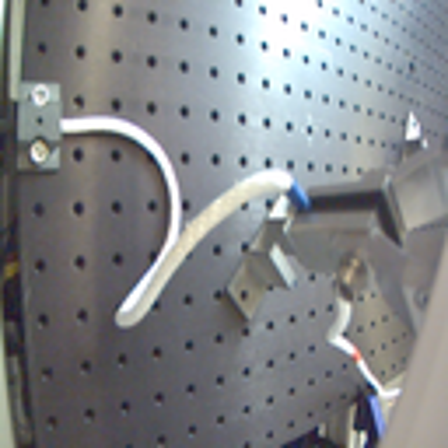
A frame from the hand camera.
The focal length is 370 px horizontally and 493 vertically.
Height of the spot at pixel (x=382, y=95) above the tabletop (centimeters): 0.0
